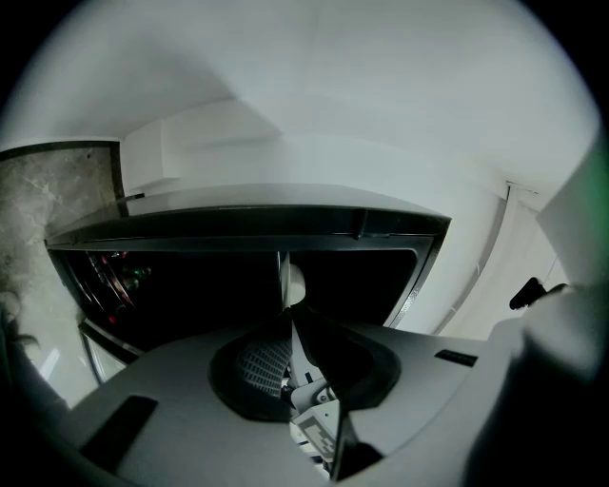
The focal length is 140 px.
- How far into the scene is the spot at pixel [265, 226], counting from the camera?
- Approximately 90mm.
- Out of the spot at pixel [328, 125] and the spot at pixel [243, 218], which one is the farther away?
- the spot at pixel [328, 125]
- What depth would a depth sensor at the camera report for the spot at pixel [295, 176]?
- Around 503mm.
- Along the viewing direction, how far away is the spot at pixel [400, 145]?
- It's 466mm away.
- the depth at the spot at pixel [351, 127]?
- Estimated at 434mm.
